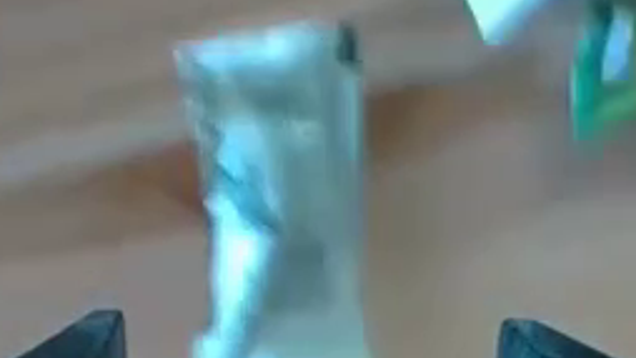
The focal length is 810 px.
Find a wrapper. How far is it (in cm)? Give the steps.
Position in the image: (274, 96)
Edge pixels: (208, 207), (361, 200)
Apparent size = sqrt((361 - 208)^2 + (207 - 200)^2) = 153 px
Real size: about 2.7 cm
Distance from the camera = focal length * real size / apparent size = 810 * 2.7 / 153 = 14.3 cm
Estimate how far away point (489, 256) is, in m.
0.155
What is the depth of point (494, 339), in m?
0.162
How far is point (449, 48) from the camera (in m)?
0.141
